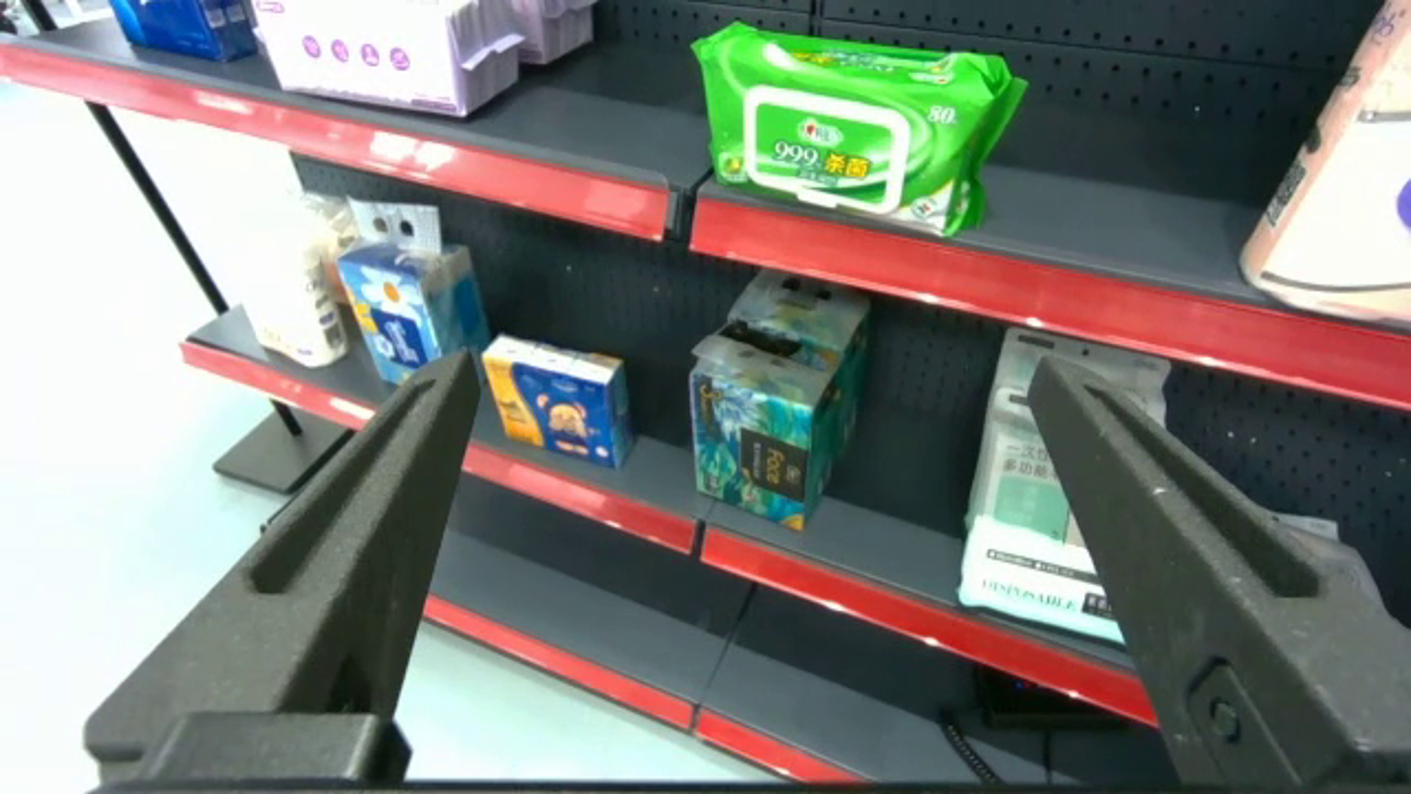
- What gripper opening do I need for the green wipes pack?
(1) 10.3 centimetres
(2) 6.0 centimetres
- 1
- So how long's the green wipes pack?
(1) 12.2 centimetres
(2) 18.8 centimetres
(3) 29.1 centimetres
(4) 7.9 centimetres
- 2
